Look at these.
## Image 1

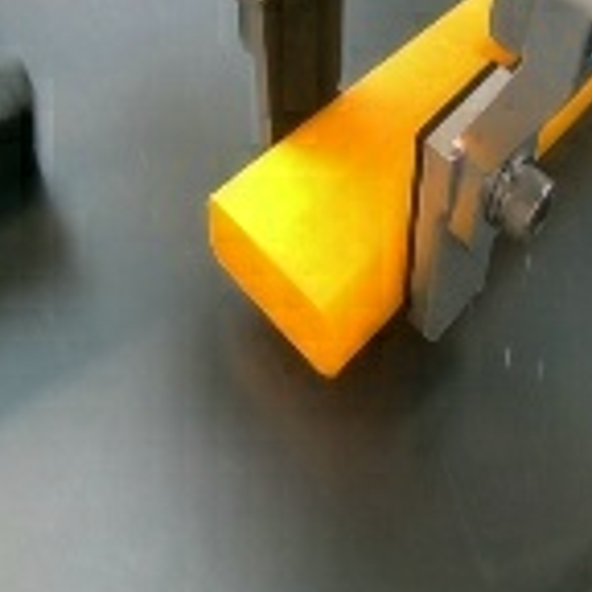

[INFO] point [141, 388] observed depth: 14.3 cm.
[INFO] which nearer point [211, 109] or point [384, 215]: Point [384, 215].
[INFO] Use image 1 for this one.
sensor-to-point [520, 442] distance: 13.5 cm.
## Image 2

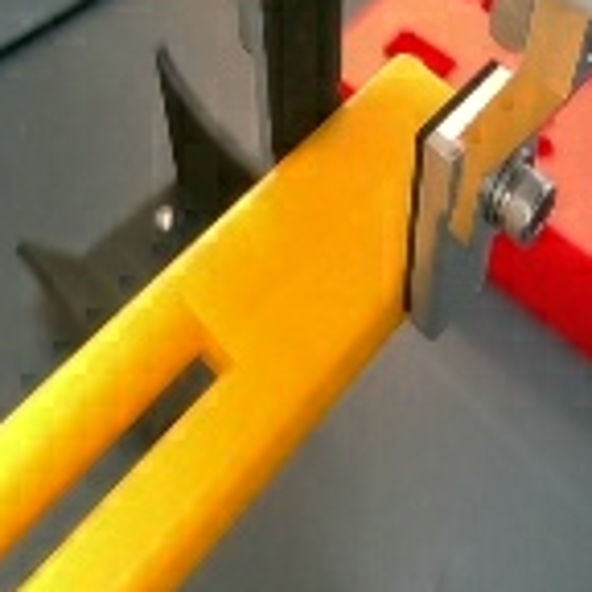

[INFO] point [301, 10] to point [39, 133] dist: 34.1 cm.
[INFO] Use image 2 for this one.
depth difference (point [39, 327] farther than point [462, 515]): 6.4 cm.
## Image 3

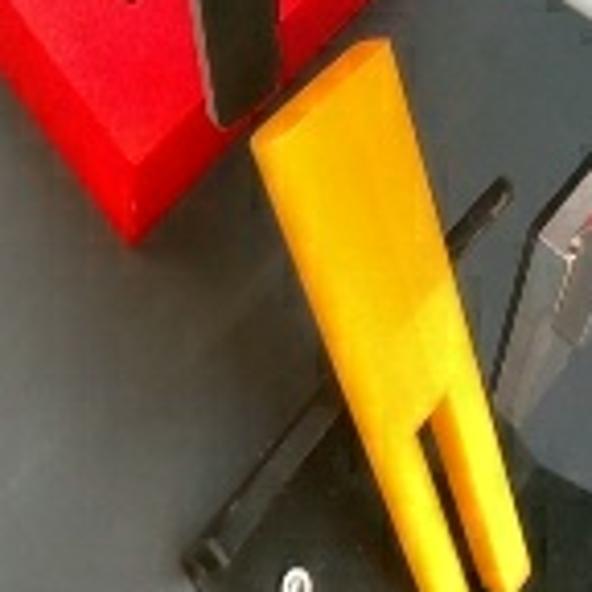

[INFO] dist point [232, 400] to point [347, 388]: 7.1 cm.
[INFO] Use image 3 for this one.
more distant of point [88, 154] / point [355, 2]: Point [355, 2].
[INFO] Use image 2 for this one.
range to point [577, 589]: 27.7 cm.
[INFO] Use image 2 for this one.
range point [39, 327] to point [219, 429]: 26.6 cm.
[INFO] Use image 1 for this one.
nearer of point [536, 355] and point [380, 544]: Point [380, 544].
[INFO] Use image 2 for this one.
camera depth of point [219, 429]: 12.7 cm.
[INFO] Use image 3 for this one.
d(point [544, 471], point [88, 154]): 18.9 cm.
